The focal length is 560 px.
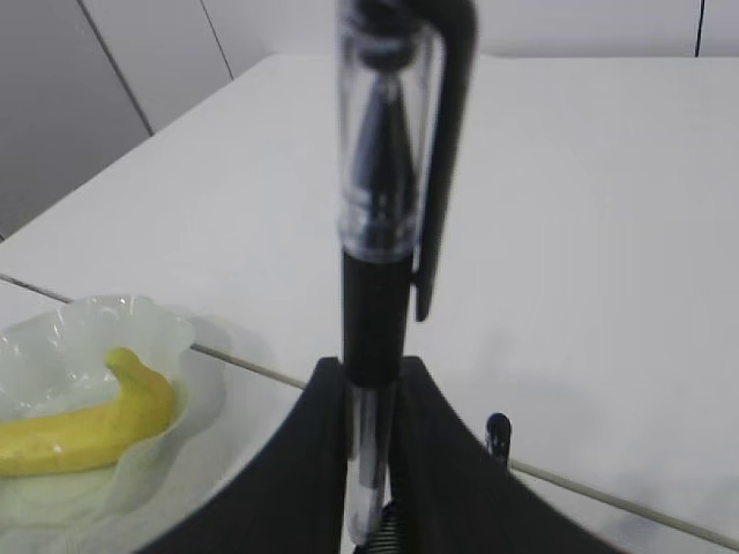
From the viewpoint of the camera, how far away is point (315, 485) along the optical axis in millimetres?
73

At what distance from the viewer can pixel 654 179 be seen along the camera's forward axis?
0.499 metres

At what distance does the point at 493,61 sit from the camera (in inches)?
30.07

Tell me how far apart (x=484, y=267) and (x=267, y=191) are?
292 millimetres

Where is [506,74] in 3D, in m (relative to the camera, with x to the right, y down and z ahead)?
(0.171, -0.230, 0.724)

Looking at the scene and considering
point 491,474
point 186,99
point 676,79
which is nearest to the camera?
point 491,474

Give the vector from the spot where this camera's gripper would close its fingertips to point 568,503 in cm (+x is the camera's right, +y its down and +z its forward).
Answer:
(10.8, 10.9, 18.9)

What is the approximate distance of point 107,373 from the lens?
0.460m

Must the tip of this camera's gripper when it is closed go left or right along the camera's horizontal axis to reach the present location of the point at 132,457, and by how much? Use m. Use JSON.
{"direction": "left", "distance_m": 0.139}

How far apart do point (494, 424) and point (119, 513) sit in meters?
0.278

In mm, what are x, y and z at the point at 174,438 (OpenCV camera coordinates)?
(-136, 126, 394)

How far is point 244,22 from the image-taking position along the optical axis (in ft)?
3.455

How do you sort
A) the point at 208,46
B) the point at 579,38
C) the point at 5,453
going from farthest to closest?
the point at 208,46, the point at 579,38, the point at 5,453

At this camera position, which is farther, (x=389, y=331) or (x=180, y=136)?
(x=180, y=136)

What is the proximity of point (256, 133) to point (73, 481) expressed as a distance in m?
0.504

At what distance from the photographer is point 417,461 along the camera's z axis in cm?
7.9

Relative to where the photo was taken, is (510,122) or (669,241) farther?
(510,122)

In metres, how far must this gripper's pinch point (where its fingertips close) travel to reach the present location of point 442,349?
0.297

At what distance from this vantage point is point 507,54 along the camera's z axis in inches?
31.11

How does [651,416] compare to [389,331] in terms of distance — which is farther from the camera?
[651,416]

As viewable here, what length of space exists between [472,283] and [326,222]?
0.598ft

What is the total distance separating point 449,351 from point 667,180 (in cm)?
25.5

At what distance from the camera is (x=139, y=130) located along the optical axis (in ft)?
4.610

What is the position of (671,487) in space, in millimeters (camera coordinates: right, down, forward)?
(159, 123, 303)

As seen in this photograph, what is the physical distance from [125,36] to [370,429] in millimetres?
1367

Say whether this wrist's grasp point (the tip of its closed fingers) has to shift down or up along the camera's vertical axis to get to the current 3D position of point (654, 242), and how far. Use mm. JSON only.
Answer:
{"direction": "up", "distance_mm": 35}

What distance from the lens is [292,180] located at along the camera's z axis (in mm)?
651
